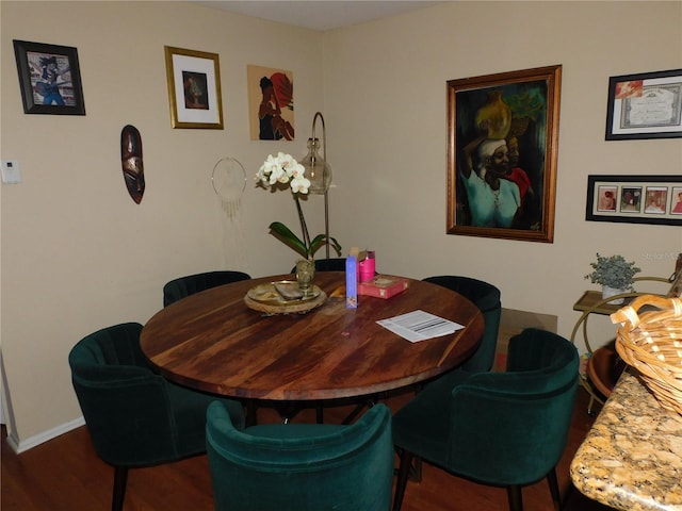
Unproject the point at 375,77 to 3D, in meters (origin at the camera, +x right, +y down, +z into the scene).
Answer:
(0.27, -1.42, 3.76)

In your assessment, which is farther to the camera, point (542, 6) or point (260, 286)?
point (542, 6)

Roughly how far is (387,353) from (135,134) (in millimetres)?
2158

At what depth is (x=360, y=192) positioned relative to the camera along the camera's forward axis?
4031 mm

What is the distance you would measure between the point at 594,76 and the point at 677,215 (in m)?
0.93

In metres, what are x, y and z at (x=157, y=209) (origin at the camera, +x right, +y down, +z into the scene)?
(-1.19, -0.30, 3.06)

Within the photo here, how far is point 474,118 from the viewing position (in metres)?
3.29

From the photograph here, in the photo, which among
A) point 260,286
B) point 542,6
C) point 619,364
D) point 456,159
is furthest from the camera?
point 456,159

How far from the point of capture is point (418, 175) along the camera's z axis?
12.0 ft

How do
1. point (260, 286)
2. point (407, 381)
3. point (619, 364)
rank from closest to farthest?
point (407, 381)
point (619, 364)
point (260, 286)

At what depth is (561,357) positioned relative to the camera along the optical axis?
163 cm

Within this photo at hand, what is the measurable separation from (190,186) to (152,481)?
1.83 m

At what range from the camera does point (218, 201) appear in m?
3.42

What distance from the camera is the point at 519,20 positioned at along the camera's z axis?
301 centimetres

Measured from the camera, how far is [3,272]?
246 cm

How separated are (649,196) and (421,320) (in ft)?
5.53

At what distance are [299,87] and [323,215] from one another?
1100mm

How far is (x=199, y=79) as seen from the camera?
10.5 feet

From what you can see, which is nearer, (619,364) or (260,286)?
(619,364)

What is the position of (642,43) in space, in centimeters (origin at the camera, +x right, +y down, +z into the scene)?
(167, -118, 262)

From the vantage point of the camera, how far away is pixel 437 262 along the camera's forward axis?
12.1 feet

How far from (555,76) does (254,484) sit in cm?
285

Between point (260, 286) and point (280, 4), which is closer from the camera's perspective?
point (260, 286)
